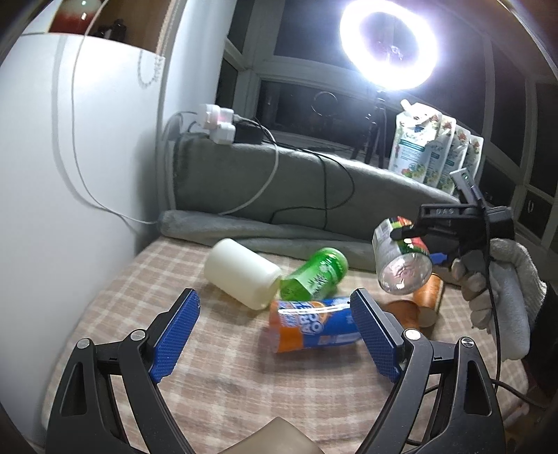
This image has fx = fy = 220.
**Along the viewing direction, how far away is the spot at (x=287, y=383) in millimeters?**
About 198 millimetres.

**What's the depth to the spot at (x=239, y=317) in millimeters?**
About 277 millimetres.

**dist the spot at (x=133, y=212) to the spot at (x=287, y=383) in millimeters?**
About 416 millimetres.

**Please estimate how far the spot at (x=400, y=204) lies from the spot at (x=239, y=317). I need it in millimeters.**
About 381 millimetres.

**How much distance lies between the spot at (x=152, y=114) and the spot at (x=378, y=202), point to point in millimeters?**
About 509 millimetres.

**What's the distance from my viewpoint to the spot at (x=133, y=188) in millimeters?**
About 360 millimetres.

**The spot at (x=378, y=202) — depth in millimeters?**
About 402 millimetres.

